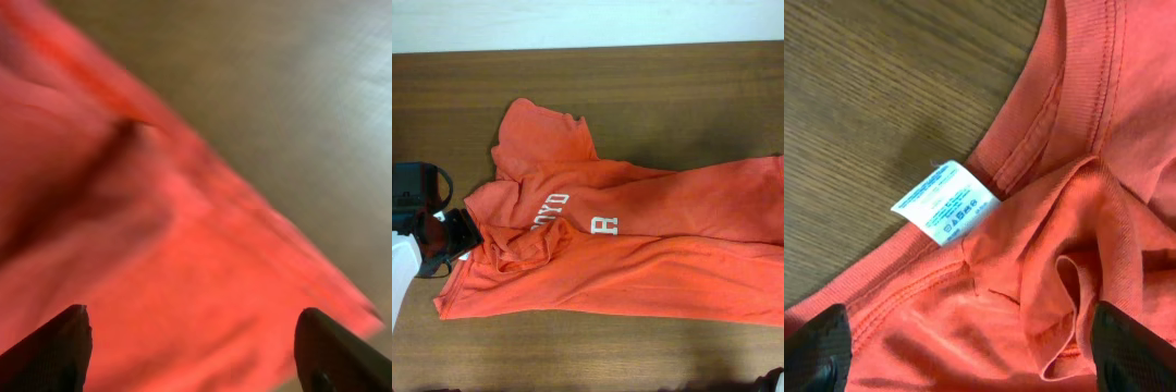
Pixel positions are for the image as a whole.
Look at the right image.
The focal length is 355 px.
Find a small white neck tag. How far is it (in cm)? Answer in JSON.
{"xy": [946, 204], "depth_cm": 15.4}
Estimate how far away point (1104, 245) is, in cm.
14.1
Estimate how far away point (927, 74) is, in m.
0.15
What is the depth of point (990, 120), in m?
0.15
